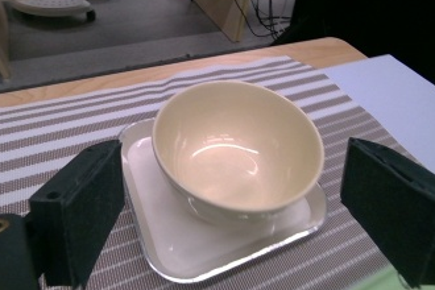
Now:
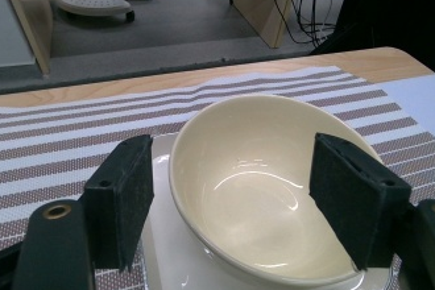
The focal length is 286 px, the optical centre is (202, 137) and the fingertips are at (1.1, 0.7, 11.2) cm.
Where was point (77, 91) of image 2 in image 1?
[55, 90]
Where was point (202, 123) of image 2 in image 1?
[175, 106]
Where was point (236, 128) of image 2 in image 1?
[204, 109]
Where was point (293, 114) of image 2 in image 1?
[251, 96]
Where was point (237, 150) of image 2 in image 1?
[207, 128]
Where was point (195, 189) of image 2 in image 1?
[175, 161]
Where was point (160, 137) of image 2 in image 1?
[138, 124]
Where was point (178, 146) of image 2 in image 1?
[157, 128]
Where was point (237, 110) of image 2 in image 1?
[205, 95]
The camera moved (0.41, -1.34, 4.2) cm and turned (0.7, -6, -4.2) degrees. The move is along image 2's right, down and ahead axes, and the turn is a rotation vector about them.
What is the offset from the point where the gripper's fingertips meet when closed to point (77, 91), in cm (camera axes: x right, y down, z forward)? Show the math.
Match in image 1: (55, 90)
Lens distortion: small
Corrected for the turn = (55, 90) rotated by (-0.7, 6, 4.2) degrees = (95, 87)
Parallax in x = 95 - 77 = 18 px
Pixels from centre = 95 - 202 = -107 px
Depth = (focal length * move right - pixels from centre * move ahead) / parallax = (286 * 0.41 - (-107) * 4.2) / 18 = (117.26 - (-449.4)) / 18 = 566.66 / 18 = 31.5 cm
Right of the camera ~ -13.9 cm
Down from the camera ~ -5.1 cm
From the fingertips = (right, down, depth) - fingertips = (-13.9, -5.1, 31.5) - (1.1, 0.7, 11.2) = (-15.0, -5.8, 20.3) cm
Between the fingers? no
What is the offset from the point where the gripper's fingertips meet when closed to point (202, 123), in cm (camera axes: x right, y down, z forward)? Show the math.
Match in image 1: (175, 106)
Lens distortion: small
Corrected for the turn = (175, 106) rotated by (-0.7, 6, 4.2) degrees = (207, 109)
Parallax in y = 109 - 123 = -14 px
Pixels from centre = 109 - 137 = -28 px
Depth = (focal length * move down - pixels from centre * move ahead) / parallax = (286 * (-1.34) - (-28) * 4.2) / (-14) = (-383.24 - (-117.6)) / (-14) = -265.64 / (-14) = 19.0 cm
Right of the camera = (x - centre x) * depth / focal length = (202 - 202) * 19.0 / 286 = 0.0 cm
Down from the camera = (y - centre y) * depth / focal length = (123 - 137) * 19.0 / 286 = -0.9 cm
From the fingertips = (right, down, depth) - fingertips = (0.0, -0.9, 19.0) - (1.1, 0.7, 11.2) = (-1.1, -1.6, 7.8) cm
Between the fingers? no
